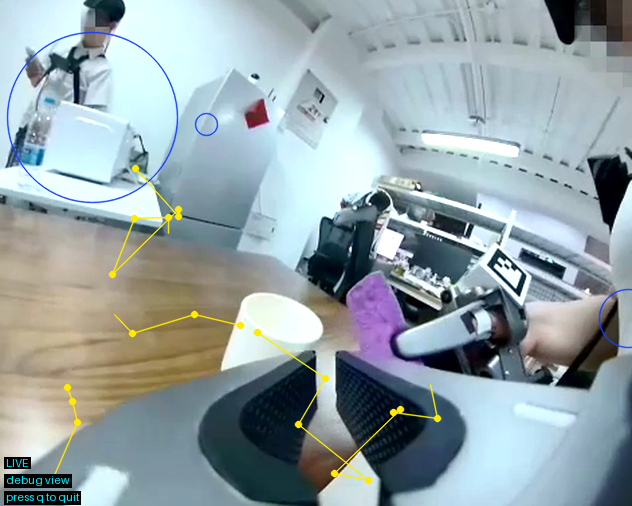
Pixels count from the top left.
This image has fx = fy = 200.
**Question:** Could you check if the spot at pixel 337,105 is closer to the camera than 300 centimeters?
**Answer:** yes

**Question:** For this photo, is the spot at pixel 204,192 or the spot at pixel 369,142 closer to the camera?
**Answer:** spot at pixel 204,192

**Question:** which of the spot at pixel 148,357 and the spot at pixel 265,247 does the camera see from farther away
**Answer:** spot at pixel 265,247

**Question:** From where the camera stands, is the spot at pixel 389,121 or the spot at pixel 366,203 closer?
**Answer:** spot at pixel 366,203

